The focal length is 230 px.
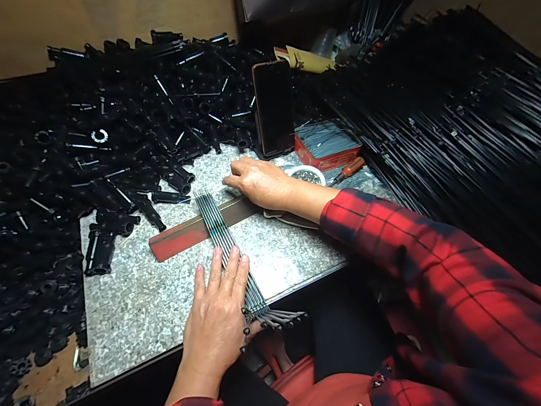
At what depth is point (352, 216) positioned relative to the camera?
1.045 feet

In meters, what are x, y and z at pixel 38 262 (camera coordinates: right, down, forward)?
(-0.379, 0.098, 0.384)

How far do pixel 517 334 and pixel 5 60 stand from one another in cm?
87.1

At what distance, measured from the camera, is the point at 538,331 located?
18.7cm

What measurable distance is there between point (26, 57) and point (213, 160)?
42.0cm

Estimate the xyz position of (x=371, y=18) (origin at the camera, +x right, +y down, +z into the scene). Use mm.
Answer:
(272, -497, 632)

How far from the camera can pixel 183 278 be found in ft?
1.211

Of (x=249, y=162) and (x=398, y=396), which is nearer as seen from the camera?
(x=398, y=396)

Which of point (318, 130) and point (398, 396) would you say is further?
point (318, 130)

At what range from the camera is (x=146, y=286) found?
36.0cm

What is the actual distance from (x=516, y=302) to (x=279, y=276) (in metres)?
0.268

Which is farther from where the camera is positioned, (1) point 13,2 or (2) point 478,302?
(1) point 13,2

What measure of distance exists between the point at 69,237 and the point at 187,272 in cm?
21.1

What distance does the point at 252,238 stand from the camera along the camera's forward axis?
41.4 centimetres

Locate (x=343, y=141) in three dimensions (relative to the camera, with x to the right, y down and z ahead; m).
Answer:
(0.159, -0.135, 0.514)

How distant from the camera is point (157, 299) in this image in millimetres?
350

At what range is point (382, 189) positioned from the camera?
1.604 ft

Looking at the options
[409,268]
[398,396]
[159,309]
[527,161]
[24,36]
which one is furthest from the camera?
[24,36]

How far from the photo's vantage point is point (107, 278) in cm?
36.4

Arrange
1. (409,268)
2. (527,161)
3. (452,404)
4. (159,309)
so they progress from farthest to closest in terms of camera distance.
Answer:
(527,161)
(159,309)
(409,268)
(452,404)

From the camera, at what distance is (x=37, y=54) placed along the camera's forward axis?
0.476 m

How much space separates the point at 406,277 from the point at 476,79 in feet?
1.403
